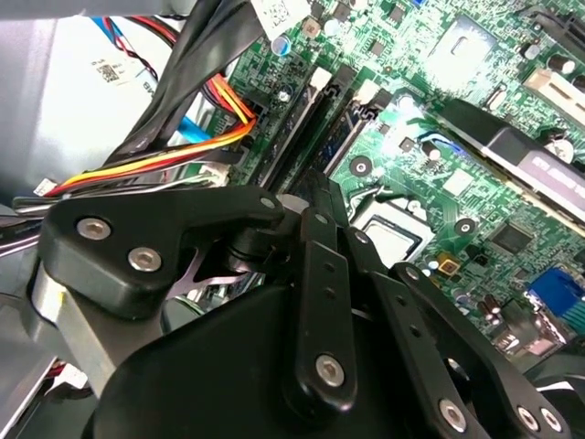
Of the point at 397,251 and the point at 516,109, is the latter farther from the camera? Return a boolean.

False

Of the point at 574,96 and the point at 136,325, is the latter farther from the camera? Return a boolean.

False

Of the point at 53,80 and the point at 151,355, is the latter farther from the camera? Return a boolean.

False

